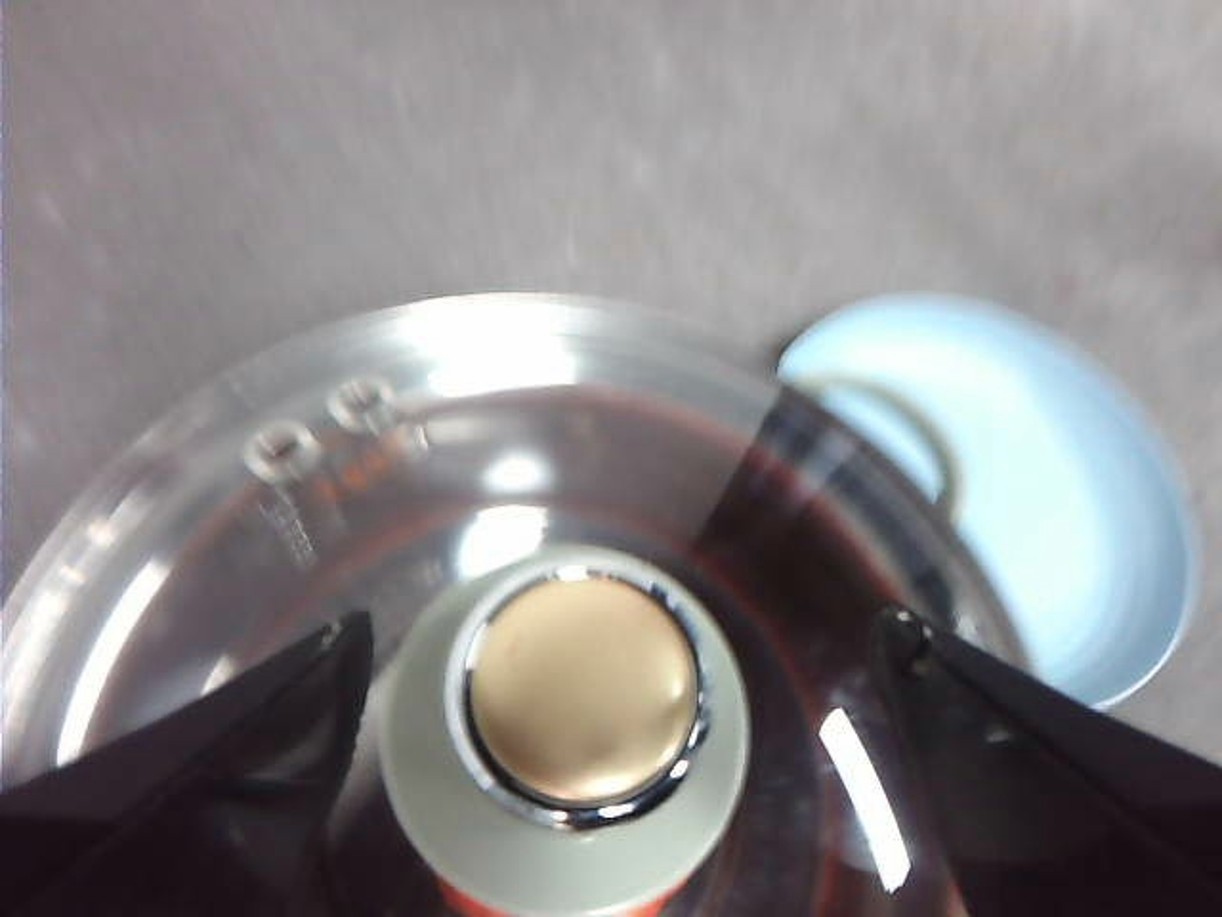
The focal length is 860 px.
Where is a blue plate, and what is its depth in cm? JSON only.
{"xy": [1054, 478], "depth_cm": 42.1}
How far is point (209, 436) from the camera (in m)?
0.221
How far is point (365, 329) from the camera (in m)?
0.241
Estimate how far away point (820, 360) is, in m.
0.424
